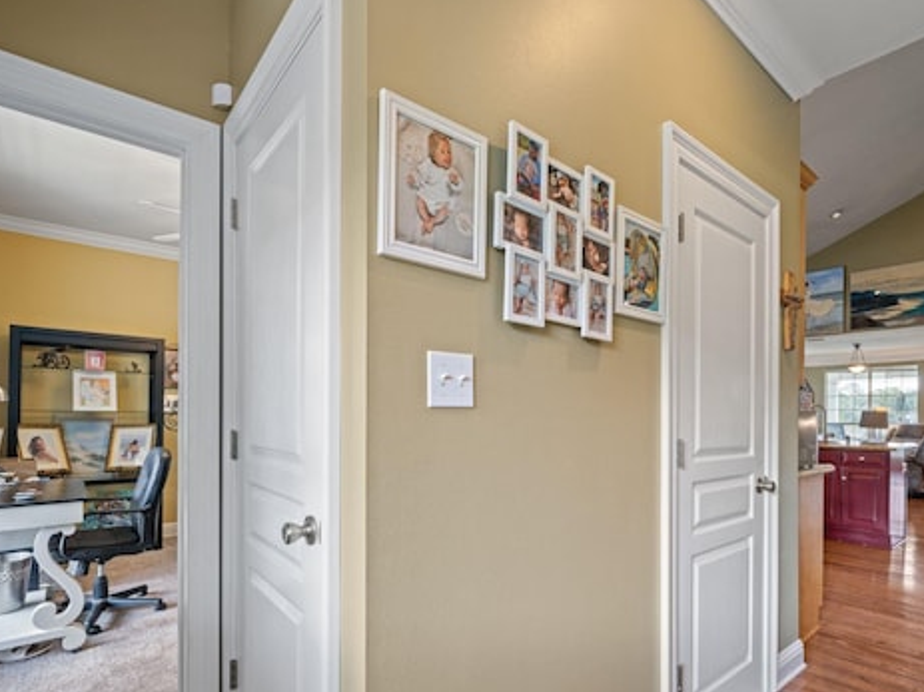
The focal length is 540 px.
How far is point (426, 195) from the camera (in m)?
1.121
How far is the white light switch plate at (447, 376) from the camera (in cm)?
115.5
